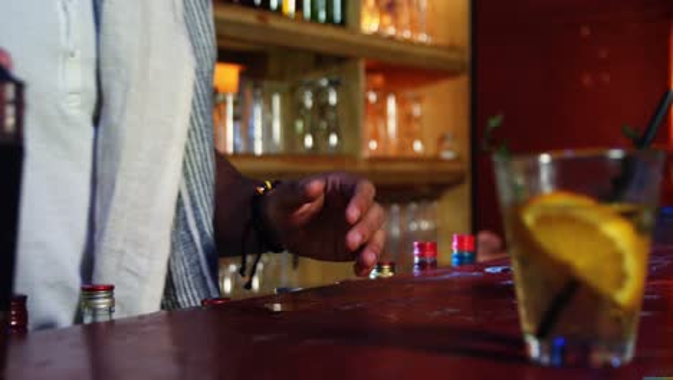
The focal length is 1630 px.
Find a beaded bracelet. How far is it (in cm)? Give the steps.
Location: (261, 231)
Edges: (249, 288), (266, 182)
Apparent span = √((266 − 249)² + (288 − 182)²) = 107 px
True span ≈ 9.4 cm
Depth = focal length × true span ÷ apparent span = 1630 × 9.4 ÷ 107 = 143.2 cm
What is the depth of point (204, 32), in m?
1.56
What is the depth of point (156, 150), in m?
1.48
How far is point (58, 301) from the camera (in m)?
1.38
